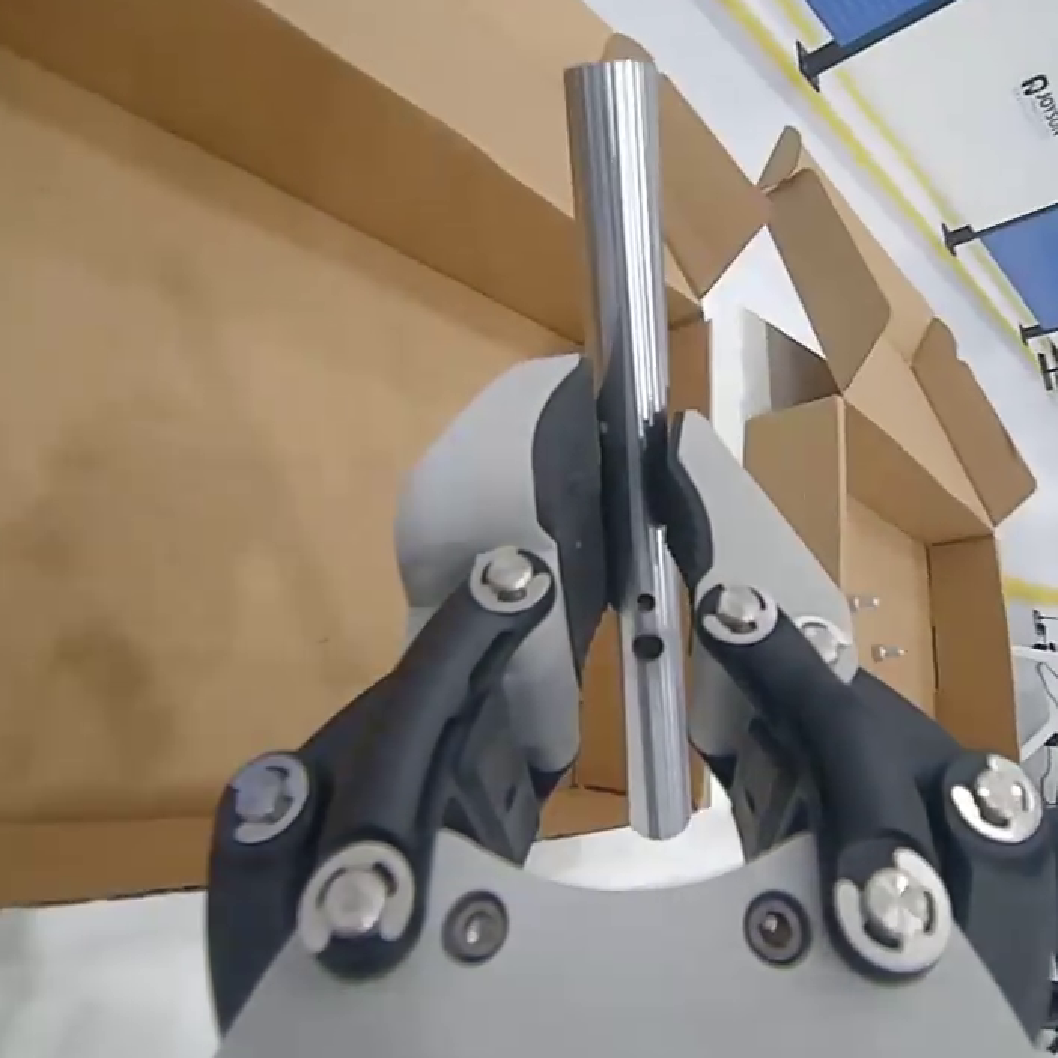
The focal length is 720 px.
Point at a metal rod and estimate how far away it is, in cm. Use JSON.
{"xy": [620, 229], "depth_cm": 12.1}
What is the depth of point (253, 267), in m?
0.254
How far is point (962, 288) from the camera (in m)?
3.501
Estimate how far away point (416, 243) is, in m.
0.302
